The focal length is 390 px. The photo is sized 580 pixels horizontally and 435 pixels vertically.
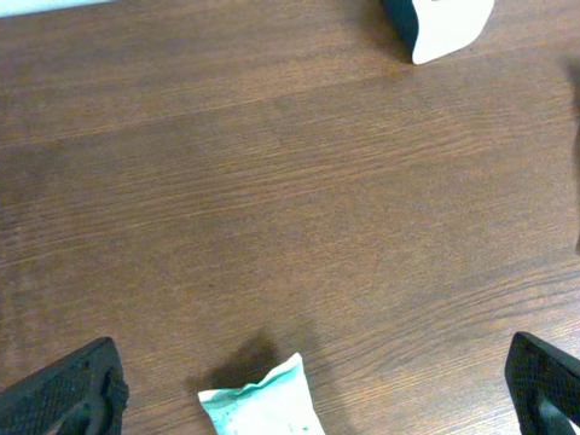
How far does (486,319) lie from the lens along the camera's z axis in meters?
0.340

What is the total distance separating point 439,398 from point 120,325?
0.274 metres

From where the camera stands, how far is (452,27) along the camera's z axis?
0.379 metres

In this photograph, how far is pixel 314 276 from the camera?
34.9cm

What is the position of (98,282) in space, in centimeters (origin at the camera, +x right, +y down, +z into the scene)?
(-16.2, 5.5, 34.4)

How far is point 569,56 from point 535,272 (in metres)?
0.260

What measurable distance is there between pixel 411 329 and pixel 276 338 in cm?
11.8

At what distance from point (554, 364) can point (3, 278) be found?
1.309 ft

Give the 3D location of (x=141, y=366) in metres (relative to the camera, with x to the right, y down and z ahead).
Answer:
(-0.120, 0.121, 0.326)

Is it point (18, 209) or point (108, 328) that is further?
point (18, 209)

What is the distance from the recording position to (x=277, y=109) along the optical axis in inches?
15.48

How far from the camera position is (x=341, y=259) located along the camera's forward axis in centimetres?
35.3

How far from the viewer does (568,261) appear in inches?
13.99

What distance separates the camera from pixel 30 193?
0.365 m

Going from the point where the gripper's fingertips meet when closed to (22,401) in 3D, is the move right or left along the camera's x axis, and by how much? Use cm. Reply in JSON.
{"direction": "left", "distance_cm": 5.0}

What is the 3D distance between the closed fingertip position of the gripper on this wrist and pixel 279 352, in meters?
0.249

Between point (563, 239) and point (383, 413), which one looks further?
point (563, 239)

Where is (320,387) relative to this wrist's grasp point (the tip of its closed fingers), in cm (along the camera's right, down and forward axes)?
(2.0, 10.7, 22.8)

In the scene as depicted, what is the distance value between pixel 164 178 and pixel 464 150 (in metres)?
0.294

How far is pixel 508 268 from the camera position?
35.3 cm

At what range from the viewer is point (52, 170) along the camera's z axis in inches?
14.61

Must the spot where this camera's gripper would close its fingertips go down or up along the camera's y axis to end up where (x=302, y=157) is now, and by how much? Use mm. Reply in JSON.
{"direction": "up", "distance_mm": 92}

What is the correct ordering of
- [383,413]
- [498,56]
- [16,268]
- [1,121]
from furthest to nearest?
[498,56], [1,121], [16,268], [383,413]

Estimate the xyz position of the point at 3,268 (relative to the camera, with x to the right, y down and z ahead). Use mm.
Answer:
(-242, 43, 346)

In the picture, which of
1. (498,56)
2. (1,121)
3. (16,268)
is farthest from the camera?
(498,56)

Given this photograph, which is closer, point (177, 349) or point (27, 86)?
point (177, 349)

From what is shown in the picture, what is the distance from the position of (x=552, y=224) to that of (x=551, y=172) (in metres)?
0.056
